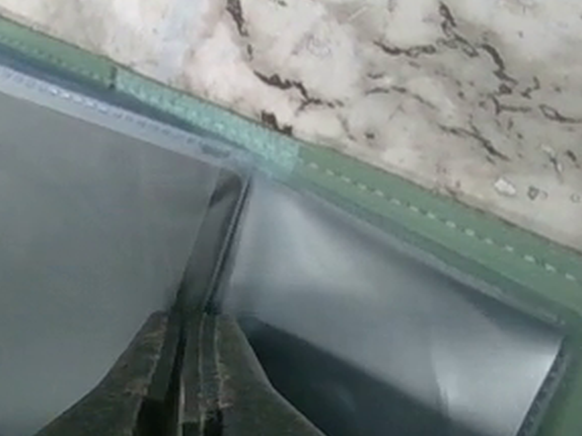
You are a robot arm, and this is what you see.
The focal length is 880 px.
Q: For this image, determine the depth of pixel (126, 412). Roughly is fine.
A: 10 centimetres
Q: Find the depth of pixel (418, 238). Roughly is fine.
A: 13 centimetres
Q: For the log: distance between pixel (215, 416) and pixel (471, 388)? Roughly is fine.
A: 5 centimetres
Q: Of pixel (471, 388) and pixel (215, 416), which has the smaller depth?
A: pixel (215, 416)
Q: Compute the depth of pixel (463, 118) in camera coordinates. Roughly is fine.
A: 13 centimetres
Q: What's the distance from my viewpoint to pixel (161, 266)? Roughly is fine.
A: 15 centimetres
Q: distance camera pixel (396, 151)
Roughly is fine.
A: 13 centimetres
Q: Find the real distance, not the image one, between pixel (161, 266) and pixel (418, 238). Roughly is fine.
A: 5 centimetres
